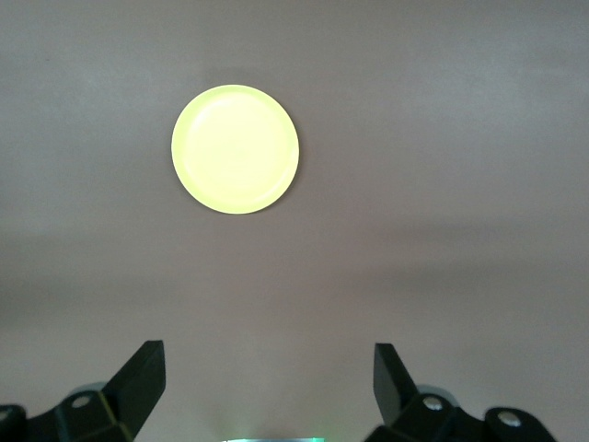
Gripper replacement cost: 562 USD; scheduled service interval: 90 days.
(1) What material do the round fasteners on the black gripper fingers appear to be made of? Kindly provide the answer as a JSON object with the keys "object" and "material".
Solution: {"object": "fasteners", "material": "metal"}
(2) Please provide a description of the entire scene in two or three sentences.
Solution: A pale yellow, round, plate-like object rests on a plain grey surface. Two black gripper fingers with visible metallic fasteners extend into view from the lower left and lower right. A thin sliver of something bluish-green is partly visible at the bottom edge between them.
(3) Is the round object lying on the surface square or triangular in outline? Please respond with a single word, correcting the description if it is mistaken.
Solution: Circular
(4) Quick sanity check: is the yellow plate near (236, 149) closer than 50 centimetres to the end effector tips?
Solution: yes
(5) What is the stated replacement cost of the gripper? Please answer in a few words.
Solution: 562 USD
